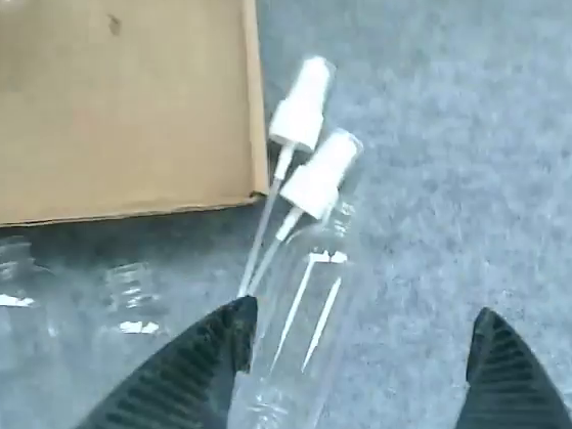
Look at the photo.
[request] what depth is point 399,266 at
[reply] 8.7 inches
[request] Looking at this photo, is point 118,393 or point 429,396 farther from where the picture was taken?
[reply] Point 429,396
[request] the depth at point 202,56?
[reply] 8.9 inches
